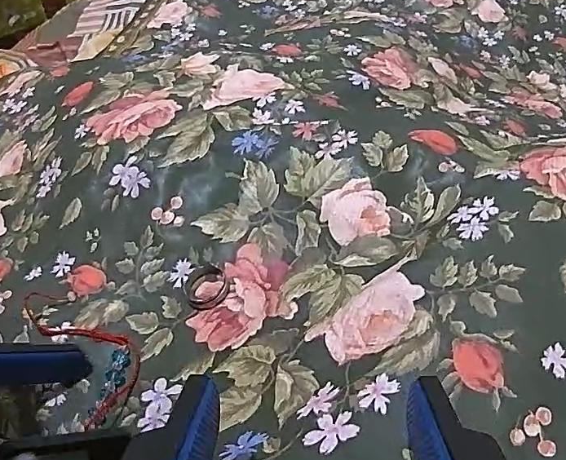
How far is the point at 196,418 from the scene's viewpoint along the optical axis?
0.098m

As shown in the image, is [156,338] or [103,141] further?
[103,141]

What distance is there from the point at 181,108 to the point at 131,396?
0.184m

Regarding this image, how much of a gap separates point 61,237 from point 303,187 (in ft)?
0.462

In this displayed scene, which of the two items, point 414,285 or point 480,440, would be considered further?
point 414,285

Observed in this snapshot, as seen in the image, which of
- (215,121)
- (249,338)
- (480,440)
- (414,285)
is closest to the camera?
(480,440)

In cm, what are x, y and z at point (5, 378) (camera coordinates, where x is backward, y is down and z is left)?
(-18.0, 5.9, 11.6)

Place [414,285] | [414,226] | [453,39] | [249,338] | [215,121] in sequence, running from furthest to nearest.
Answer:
[453,39]
[215,121]
[414,226]
[249,338]
[414,285]

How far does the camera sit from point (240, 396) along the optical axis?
175mm

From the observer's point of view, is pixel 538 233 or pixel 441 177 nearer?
pixel 538 233

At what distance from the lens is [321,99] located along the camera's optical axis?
314 millimetres

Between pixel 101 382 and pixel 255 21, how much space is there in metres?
0.515

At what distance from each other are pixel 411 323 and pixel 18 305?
0.201 m

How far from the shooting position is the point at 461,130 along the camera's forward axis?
27.9 cm

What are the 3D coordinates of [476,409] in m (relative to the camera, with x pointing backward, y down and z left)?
(-0.126, 0.049, -0.054)

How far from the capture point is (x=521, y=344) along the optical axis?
0.463ft

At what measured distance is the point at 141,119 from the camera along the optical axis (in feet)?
0.998

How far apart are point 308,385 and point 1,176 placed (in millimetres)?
286

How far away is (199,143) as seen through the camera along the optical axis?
0.280 m

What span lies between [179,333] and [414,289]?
108 mm

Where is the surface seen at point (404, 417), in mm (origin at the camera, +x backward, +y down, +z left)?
(-131, 52, -34)

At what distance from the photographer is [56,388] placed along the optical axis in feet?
0.682

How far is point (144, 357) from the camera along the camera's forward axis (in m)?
0.216
